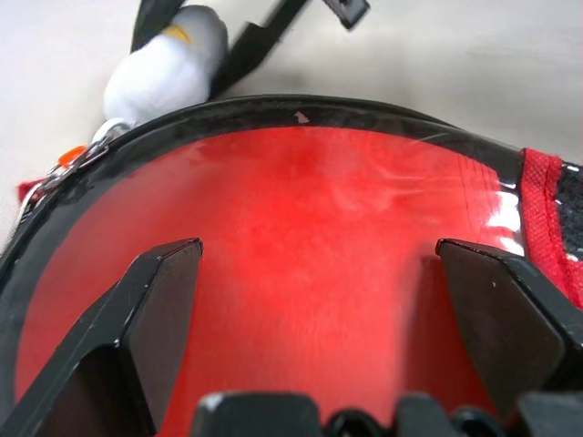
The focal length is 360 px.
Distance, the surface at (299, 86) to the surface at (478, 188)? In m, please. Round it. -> 0.11
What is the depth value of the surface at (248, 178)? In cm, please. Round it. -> 13
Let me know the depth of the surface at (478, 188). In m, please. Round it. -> 0.12
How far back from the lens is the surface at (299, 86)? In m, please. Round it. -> 0.19
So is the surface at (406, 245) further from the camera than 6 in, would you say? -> No
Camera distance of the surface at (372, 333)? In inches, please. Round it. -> 4
